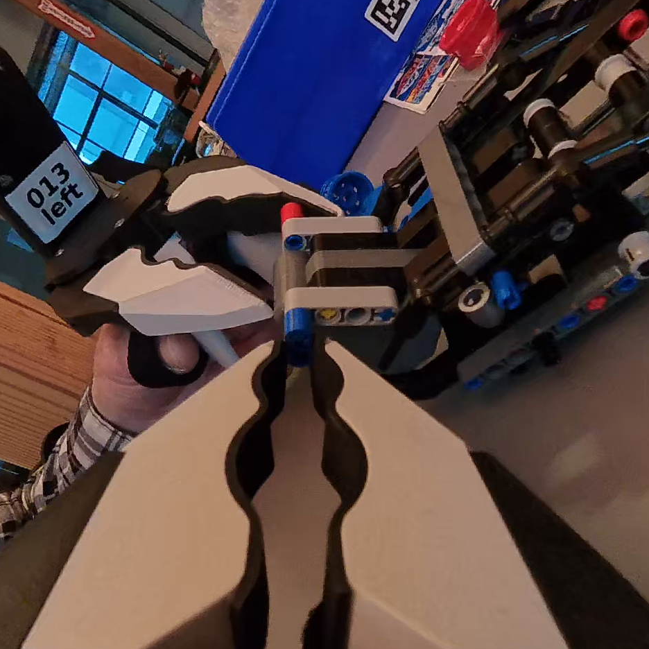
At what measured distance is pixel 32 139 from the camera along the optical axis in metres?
0.250

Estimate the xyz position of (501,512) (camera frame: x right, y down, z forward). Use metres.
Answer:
(0.026, 0.028, 0.081)

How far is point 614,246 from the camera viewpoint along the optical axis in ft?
0.465

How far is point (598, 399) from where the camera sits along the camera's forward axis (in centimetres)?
15.3

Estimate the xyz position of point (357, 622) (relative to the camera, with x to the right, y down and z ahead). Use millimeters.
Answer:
(4, 38, 67)

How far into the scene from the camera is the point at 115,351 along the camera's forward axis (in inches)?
10.23

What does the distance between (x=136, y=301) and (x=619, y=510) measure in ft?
0.518

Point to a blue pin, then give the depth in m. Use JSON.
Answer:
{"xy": [298, 332], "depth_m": 0.145}

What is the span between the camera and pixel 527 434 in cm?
16.7

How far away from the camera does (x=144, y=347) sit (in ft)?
0.743

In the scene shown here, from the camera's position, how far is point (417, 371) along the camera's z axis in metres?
0.171

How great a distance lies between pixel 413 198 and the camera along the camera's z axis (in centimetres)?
17.5
